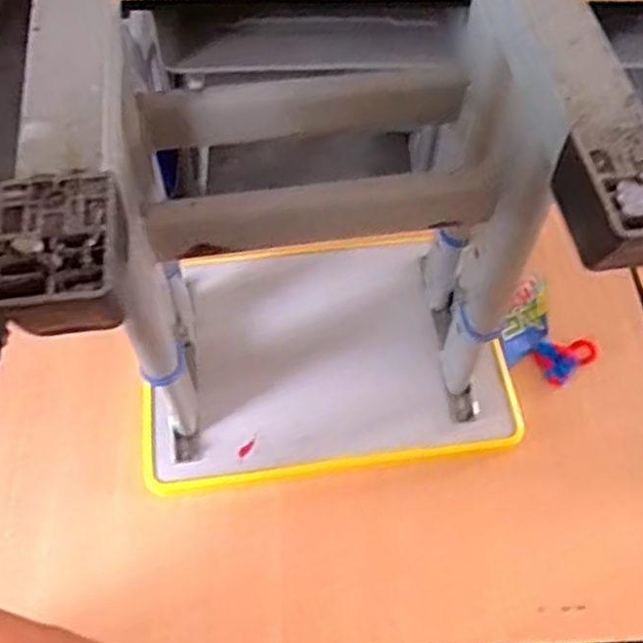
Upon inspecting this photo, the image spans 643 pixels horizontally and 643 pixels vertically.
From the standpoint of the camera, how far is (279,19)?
3.811 ft

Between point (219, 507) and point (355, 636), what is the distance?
0.155m

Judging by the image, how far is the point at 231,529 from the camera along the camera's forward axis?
684 millimetres

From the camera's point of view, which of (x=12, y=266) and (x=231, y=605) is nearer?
(x=12, y=266)

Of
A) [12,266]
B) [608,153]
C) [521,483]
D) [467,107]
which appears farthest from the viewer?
[521,483]

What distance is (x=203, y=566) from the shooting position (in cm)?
66.6

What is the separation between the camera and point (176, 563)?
0.671m

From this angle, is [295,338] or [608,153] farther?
[295,338]

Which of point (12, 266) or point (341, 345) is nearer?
point (12, 266)

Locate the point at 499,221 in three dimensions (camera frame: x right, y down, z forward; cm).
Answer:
(11.8, -6.6, 50.2)

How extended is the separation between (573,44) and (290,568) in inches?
18.60

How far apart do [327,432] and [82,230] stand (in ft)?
1.375

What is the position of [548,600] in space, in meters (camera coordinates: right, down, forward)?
(0.187, 0.228, 0.653)

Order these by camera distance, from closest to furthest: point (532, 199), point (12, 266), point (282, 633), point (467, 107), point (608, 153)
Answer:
1. point (12, 266)
2. point (608, 153)
3. point (532, 199)
4. point (467, 107)
5. point (282, 633)

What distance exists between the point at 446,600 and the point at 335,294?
0.957ft

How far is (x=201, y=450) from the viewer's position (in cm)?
69.5

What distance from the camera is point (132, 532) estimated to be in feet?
2.250

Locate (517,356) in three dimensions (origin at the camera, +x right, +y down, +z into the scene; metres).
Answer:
(0.195, 0.033, 0.767)

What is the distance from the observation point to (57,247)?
0.318m

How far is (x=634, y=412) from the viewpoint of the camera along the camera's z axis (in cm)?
72.5

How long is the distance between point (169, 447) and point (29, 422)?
157 mm

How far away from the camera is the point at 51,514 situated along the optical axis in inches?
27.77

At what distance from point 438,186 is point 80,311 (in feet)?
0.791
